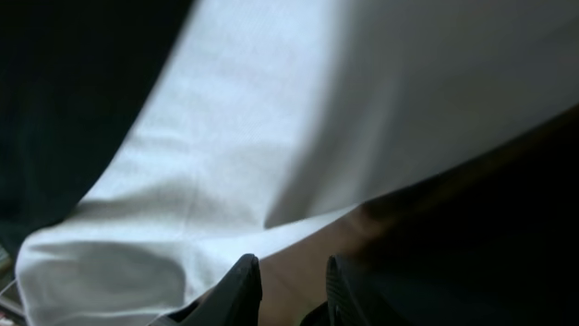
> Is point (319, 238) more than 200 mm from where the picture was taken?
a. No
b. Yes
a
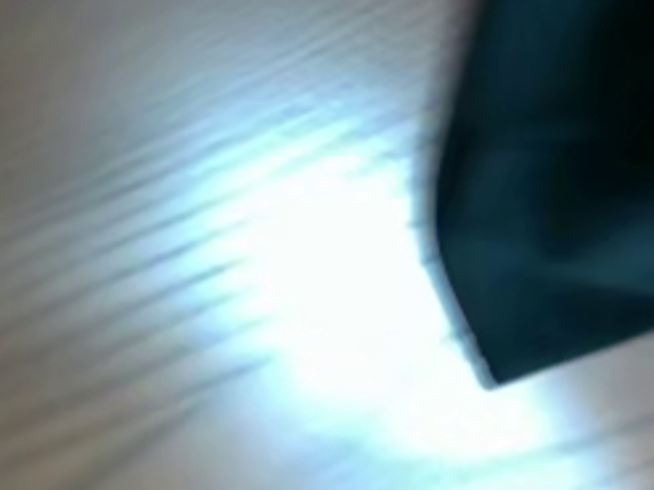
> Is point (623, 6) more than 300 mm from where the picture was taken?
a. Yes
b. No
b
